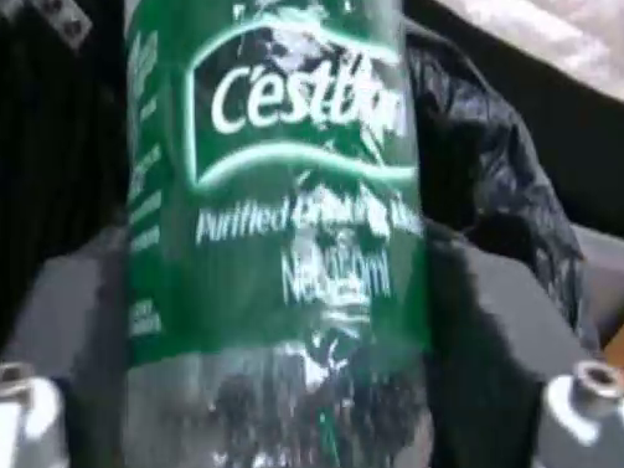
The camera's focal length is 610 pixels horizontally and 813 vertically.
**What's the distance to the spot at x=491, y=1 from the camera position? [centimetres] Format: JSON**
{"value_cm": 67.4}

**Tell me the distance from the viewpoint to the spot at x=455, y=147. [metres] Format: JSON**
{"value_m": 0.214}

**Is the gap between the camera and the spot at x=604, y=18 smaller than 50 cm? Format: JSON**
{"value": false}

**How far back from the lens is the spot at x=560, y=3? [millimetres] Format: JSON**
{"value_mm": 691}

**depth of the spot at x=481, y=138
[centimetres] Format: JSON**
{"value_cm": 21.1}

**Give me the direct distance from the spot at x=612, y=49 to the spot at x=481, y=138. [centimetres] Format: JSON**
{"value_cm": 59.7}

